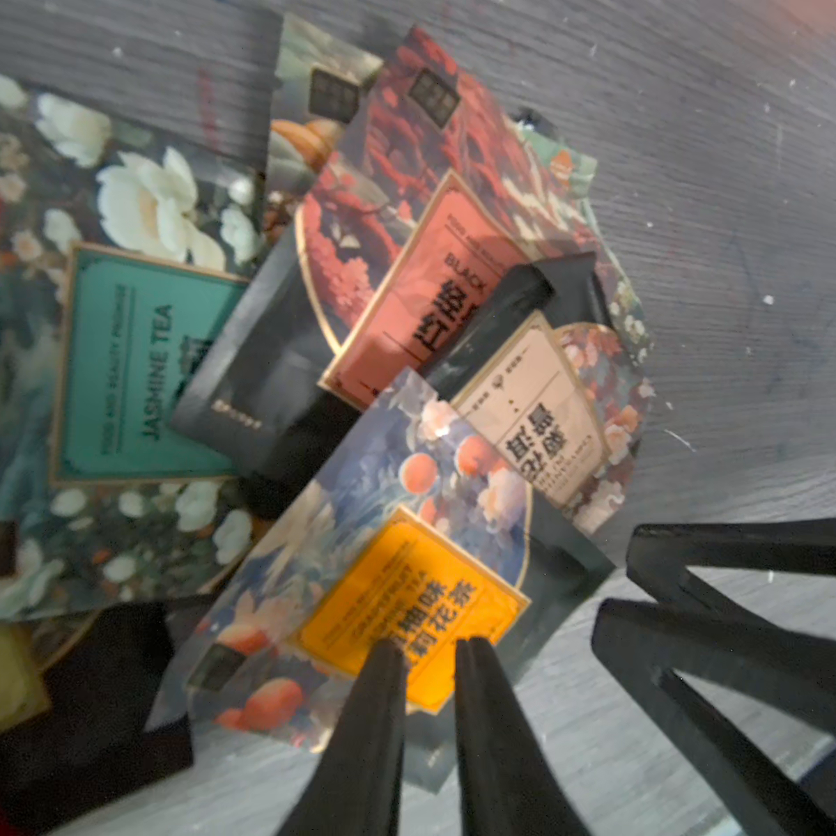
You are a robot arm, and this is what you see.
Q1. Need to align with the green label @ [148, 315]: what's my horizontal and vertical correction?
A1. 4.7 cm to the left, 6.5 cm up.

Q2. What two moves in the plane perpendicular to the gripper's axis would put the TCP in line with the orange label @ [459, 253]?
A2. 0.9 cm to the right, 7.0 cm up.

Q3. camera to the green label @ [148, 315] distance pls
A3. Approximately 8.0 cm.

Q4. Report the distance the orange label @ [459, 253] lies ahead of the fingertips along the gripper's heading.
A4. Approximately 4.0 cm.

